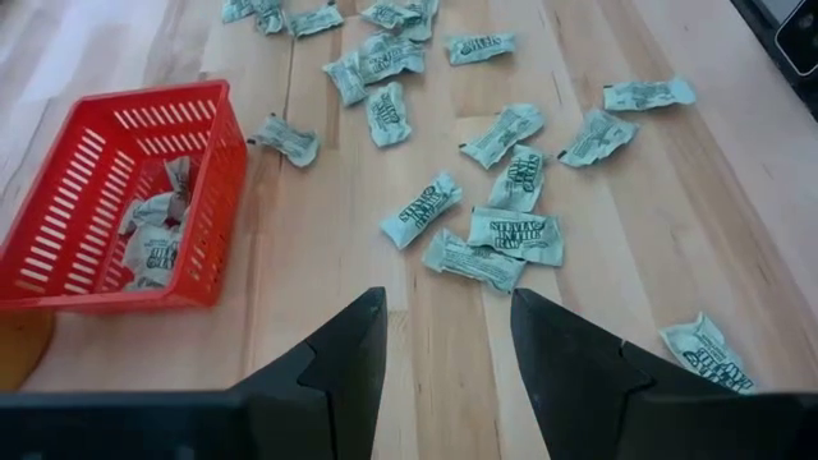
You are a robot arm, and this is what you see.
Question: how much to move the arm left or right and up or down so it lines up with the red basket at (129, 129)
(A) right: 21.6 cm, up: 2.5 cm
(B) left: 21.6 cm, down: 2.5 cm
(C) right: 21.6 cm, down: 2.5 cm
(D) left: 21.6 cm, up: 2.5 cm
Answer: (D) left: 21.6 cm, up: 2.5 cm

Question: I need the approach-axis distance from the fingertips to the red basket.
(A) 20.8 cm
(B) 10.4 cm
Answer: (A) 20.8 cm

